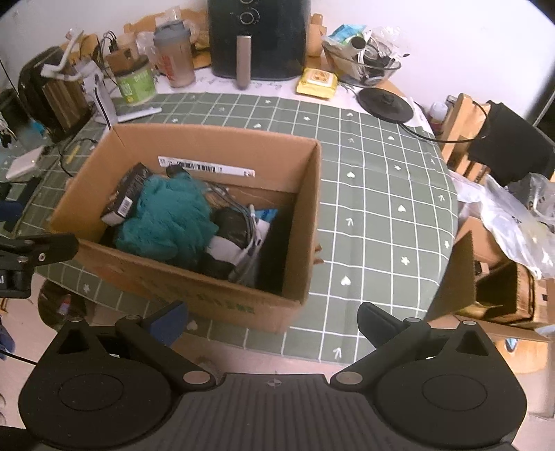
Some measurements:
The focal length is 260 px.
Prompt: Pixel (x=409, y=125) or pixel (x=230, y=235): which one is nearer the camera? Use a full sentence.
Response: Measured from the camera, the closer of pixel (x=409, y=125) and pixel (x=230, y=235) is pixel (x=230, y=235).

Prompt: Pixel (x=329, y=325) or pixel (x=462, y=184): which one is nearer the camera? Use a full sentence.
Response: Measured from the camera, the closer of pixel (x=329, y=325) and pixel (x=462, y=184) is pixel (x=329, y=325).

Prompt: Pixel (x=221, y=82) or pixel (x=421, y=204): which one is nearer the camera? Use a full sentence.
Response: Measured from the camera, the closer of pixel (x=221, y=82) and pixel (x=421, y=204) is pixel (x=421, y=204).

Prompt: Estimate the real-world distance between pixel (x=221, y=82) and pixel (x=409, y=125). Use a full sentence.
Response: The distance from pixel (x=221, y=82) to pixel (x=409, y=125) is 49.5 centimeters.

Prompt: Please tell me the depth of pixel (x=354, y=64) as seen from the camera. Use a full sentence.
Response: Pixel (x=354, y=64) has a depth from the camera of 50.6 centimeters.

